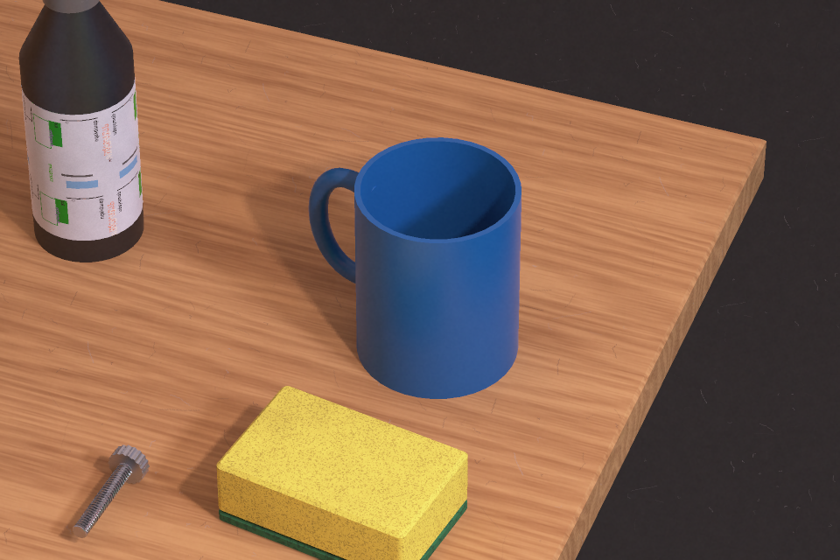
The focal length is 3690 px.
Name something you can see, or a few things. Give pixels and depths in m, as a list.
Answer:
- sponge [340,482]: 1.757 m

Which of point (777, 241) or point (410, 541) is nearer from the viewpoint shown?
point (410, 541)

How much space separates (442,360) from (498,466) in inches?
2.45

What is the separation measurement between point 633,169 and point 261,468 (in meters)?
0.337

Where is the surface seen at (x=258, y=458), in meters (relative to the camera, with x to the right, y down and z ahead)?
(-0.077, 0.086, 1.769)

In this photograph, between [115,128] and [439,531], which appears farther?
[115,128]

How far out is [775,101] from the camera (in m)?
3.193

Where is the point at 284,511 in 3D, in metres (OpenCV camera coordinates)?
(-0.064, 0.110, 1.761)

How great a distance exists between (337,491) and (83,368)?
0.188 metres

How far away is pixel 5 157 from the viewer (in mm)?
2005

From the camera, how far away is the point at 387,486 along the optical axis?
175.5 centimetres

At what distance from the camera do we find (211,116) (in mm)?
2032

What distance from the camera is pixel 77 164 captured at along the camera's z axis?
1.894 meters

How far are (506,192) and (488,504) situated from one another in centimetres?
16.0

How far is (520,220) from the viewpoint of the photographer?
5.990 feet

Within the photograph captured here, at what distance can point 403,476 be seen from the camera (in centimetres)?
176.0

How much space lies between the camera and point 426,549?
5.784ft

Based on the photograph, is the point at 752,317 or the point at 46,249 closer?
the point at 46,249
